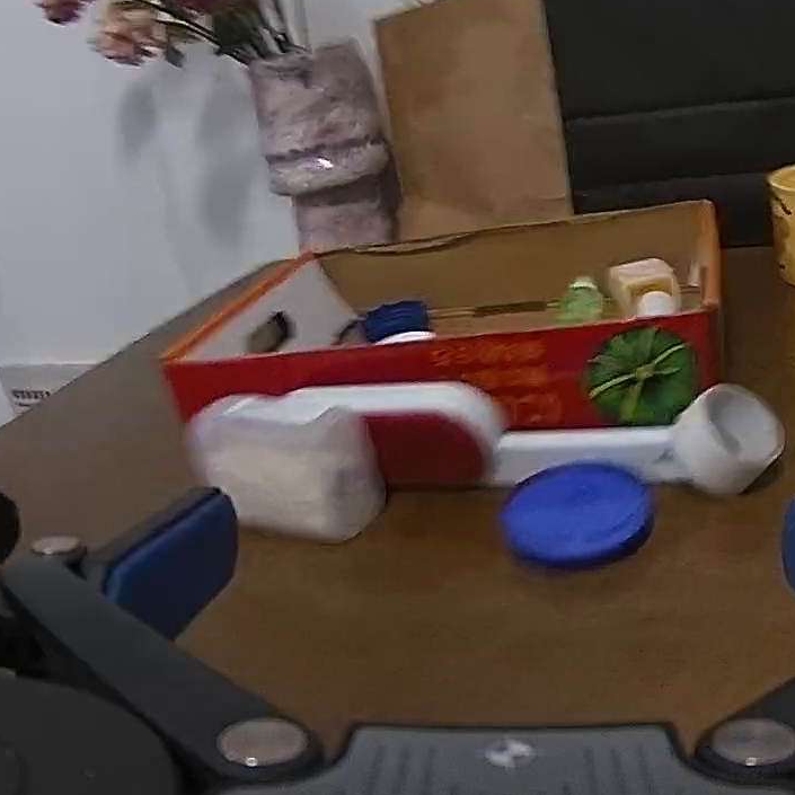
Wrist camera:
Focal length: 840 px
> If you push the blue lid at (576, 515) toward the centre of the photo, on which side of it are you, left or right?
right
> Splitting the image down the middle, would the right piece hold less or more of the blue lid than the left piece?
more
